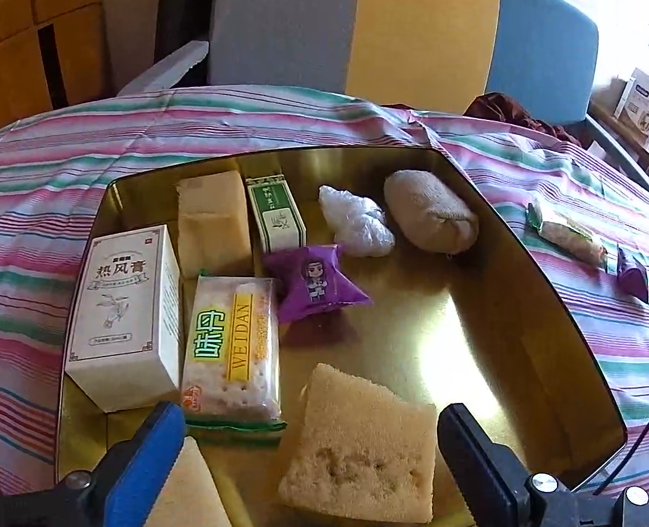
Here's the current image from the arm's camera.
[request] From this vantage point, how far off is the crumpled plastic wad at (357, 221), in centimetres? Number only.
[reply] 25.8
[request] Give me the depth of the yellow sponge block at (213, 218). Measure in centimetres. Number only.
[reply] 21.1
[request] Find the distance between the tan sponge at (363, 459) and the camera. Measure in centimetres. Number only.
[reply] 13.3
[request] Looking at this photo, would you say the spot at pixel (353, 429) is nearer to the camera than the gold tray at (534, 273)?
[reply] yep
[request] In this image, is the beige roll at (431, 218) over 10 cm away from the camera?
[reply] yep
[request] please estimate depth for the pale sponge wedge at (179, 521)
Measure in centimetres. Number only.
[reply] 10.8
